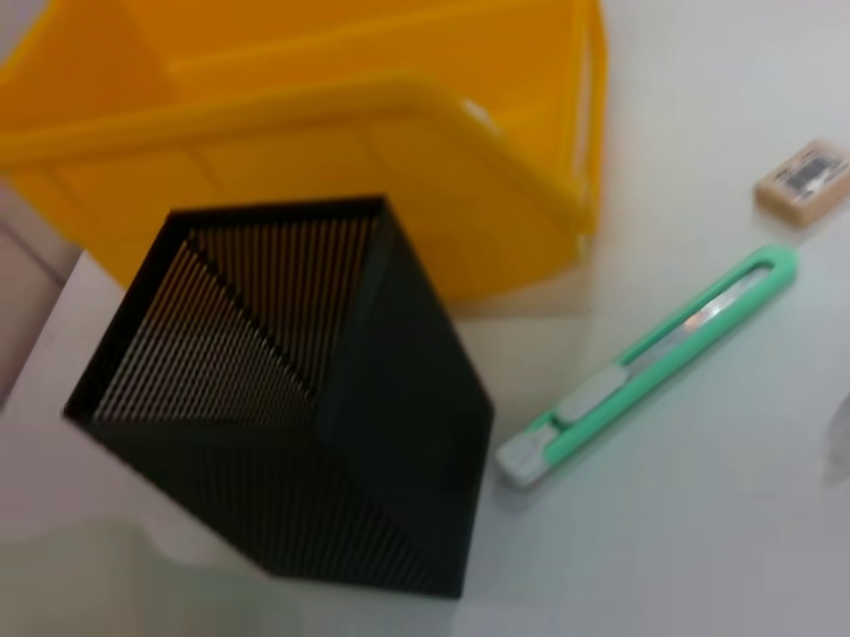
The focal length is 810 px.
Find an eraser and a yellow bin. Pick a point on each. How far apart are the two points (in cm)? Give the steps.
Eraser: at (810, 185), depth ≈ 29.2 cm
Yellow bin: at (237, 76), depth ≈ 38.7 cm
Offset across the image ≈ 23.6 cm
Depth offset = 38.7 - 29.2 = 9.5 cm
Straight-line distance = sqrt(offset across the image^2 + depth offset^2) = sqrt(23.6^2 + 9.5^2) = 25.4 cm
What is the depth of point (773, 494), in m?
0.24
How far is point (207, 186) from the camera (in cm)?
28.3
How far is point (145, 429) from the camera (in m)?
0.19
